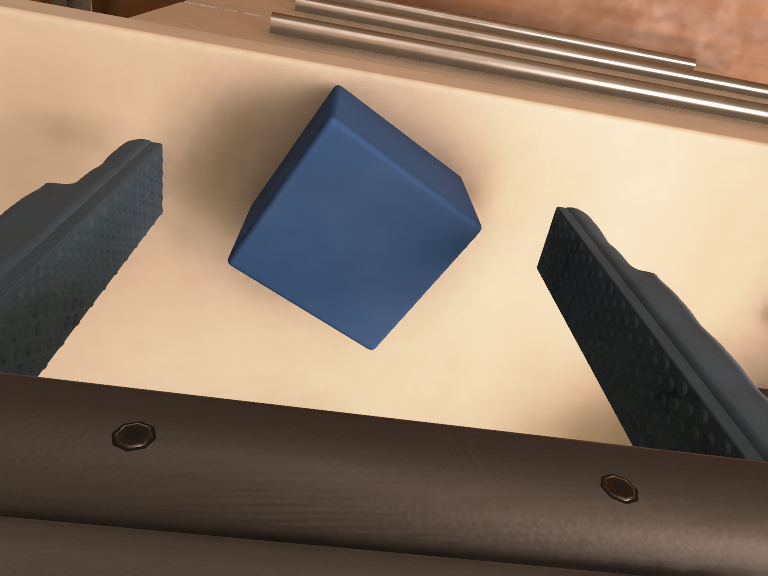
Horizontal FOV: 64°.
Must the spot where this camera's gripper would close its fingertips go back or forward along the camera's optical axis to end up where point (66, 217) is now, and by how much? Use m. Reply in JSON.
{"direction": "back", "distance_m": 0.069}

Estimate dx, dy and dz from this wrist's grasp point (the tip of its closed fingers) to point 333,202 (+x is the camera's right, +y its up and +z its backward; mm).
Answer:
(-8, 0, 15)

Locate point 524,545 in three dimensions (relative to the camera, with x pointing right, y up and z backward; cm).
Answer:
(1.5, -2.8, -6.6)

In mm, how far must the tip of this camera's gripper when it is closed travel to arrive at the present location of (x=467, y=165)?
55

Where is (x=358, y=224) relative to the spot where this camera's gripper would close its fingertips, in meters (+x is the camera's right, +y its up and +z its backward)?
(0.000, -0.006, 0.012)

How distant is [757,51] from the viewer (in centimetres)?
99.2

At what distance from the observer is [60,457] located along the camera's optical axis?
0.216 ft

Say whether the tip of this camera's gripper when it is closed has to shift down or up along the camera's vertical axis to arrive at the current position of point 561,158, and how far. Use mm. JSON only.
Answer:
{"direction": "up", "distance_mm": 23}

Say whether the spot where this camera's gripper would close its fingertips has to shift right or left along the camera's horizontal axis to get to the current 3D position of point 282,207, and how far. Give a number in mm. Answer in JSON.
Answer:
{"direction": "left", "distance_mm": 24}

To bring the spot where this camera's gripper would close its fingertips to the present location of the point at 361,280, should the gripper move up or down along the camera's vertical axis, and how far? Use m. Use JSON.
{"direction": "down", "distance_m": 0.024}

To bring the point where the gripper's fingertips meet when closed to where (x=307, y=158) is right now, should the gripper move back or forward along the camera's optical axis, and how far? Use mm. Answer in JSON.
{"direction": "back", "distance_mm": 22}

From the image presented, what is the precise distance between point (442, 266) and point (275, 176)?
2.71 inches

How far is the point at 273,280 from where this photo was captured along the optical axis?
20.4cm

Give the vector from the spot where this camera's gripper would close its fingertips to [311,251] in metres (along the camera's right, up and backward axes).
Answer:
(-0.016, -0.015, 0.008)

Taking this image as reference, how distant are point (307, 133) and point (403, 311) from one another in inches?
2.68

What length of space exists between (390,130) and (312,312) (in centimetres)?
7.0

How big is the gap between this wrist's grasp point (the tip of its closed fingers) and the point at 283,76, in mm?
58

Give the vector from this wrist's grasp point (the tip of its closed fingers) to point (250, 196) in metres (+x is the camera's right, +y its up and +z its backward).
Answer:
(-0.045, 0.009, -0.035)

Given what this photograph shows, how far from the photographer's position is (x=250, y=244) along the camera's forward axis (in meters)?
0.197

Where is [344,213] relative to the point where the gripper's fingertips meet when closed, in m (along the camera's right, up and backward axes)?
(-0.005, -0.003, 0.014)
